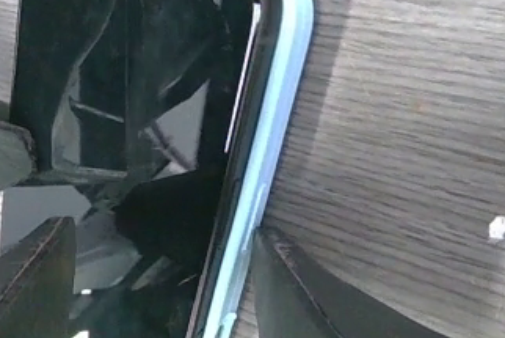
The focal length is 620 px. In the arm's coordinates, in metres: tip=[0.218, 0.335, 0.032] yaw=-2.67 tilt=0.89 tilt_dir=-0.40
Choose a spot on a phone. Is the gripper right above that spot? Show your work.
Phone: at (123, 107)
Where the gripper would land: (159, 242)
Error right in the picture ~ -0.007 m
Error up in the picture ~ 0.033 m
Picture right, in the arm's axes = (cos(yaw), sin(yaw)) = (cos(-2.67), sin(-2.67)) = (-0.891, -0.454)
Picture up, in the arm's axes = (-sin(yaw), cos(yaw)) = (0.454, -0.891)
Move = error right * picture right + error up * picture up = -0.007 * (-0.891, -0.454) + 0.033 * (0.454, -0.891) = (0.021, -0.026) m
New position = tip + move = (0.218, 0.335) + (0.021, -0.026) = (0.239, 0.309) m
Length of the move = sqrt(0.021**2 + (-0.026)**2) = 0.033 m
Lined up (within 0.02 m)? 0.033 >= 0.02, so no
